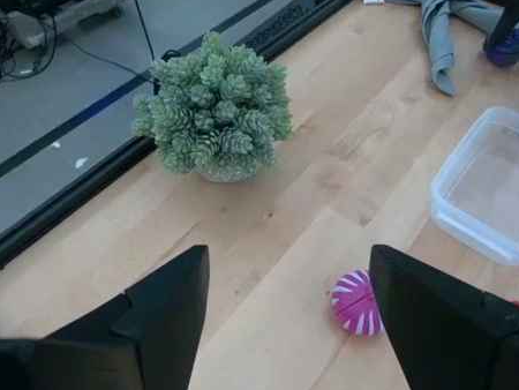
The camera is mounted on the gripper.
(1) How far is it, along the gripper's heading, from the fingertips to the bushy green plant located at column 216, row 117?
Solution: 231mm from the fingertips.
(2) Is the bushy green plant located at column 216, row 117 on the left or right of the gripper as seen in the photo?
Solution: Looks like left.
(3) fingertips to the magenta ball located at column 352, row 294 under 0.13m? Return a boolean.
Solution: false
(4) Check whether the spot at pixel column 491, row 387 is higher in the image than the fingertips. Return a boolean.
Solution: False.
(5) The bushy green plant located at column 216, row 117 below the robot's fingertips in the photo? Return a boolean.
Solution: False.
